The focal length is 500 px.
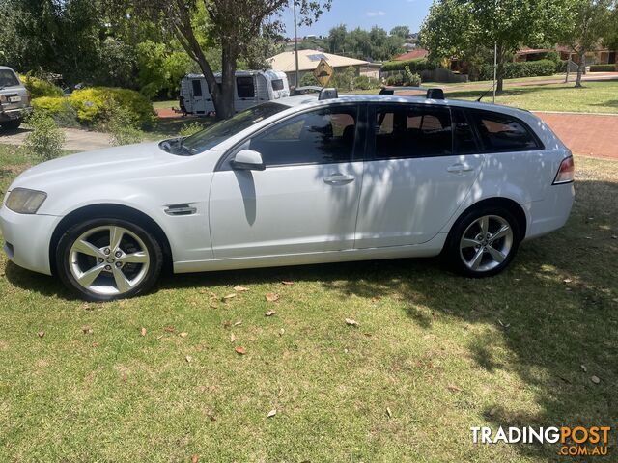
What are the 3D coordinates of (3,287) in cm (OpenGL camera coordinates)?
(-247, -46, -405)

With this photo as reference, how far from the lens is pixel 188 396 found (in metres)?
2.88

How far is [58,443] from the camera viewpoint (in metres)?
2.53

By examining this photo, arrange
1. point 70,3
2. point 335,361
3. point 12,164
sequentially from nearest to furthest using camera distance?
point 335,361
point 12,164
point 70,3

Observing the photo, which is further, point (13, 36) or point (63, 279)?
point (13, 36)

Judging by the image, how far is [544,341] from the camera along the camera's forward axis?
139 inches

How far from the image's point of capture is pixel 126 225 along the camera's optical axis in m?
3.67

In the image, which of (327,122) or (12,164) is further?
(12,164)

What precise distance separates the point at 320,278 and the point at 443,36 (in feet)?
90.3

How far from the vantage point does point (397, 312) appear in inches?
153

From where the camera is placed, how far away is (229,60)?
51.8 ft

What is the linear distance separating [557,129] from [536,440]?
1297 centimetres

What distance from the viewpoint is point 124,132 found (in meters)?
8.24

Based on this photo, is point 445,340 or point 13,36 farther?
point 13,36

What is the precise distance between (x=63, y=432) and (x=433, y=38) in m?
30.2

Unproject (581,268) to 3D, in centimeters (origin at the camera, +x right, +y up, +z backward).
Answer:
(259, -35, -477)

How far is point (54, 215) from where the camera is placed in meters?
3.60

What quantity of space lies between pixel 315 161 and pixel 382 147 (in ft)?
1.92

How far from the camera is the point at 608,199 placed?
6.91 m

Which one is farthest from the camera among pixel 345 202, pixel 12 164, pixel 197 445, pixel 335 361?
pixel 12 164

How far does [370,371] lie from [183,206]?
1789 millimetres

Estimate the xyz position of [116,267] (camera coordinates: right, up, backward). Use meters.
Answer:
(-1.45, -0.27, -3.79)

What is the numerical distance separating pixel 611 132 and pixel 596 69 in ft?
168
